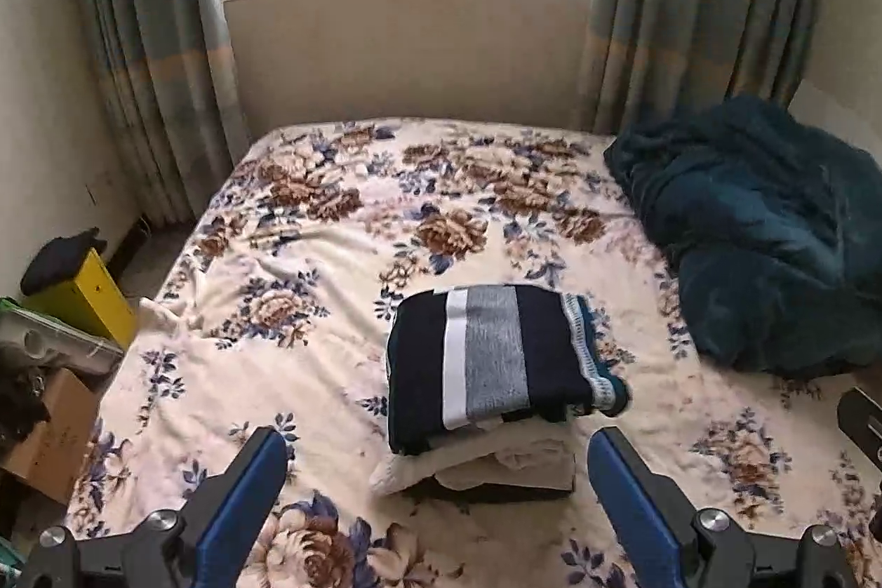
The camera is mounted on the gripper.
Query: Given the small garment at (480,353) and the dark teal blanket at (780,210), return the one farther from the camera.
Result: dark teal blanket
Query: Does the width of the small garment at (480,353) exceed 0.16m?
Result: yes
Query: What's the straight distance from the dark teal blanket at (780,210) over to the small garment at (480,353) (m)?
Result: 0.745
